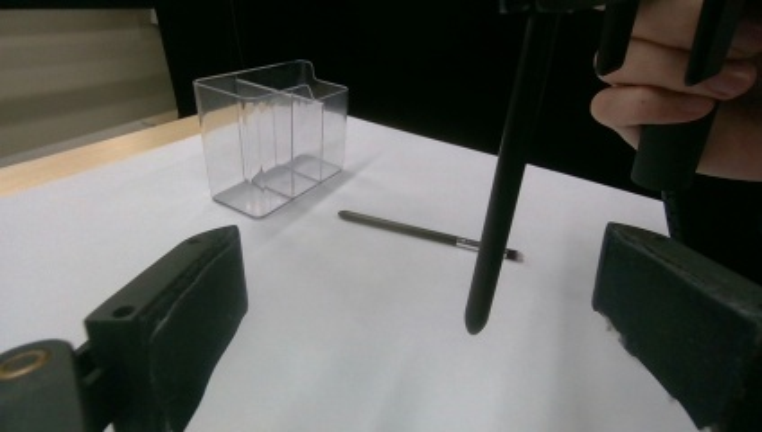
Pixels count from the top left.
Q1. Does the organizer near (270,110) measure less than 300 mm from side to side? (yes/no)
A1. Yes.

